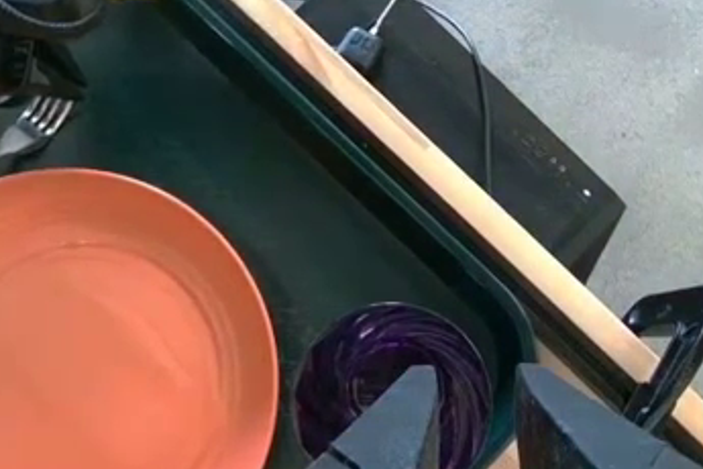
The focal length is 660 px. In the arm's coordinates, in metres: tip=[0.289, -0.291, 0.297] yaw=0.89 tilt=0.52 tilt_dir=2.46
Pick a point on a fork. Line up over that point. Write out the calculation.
Fork: pixel (45, 115)
Spot straight below the gripper: (437, 385)
Gap right in the image: about -0.250 m
Gap up in the image: about 0.168 m
Image right, in the arm's axes = (cos(yaw), sin(yaw)) = (cos(0.89), sin(0.89)) = (0.629, 0.777)
Image up, in the arm's axes = (-sin(yaw), cos(yaw)) = (-0.777, 0.629)
Move = gap right * image right + gap up * image up = -0.250 * (0.629, 0.777) + 0.168 * (-0.777, 0.629) = (-0.288, -0.089) m
New position = tip + move = (0.289, -0.291) + (-0.288, -0.089) = (0.001, -0.380) m
Length of the move = sqrt((-0.288)^2 + (-0.089)^2) = 0.301 m
Lined up to begin with (within 0.02 m)? 0.301 >= 0.02, so no
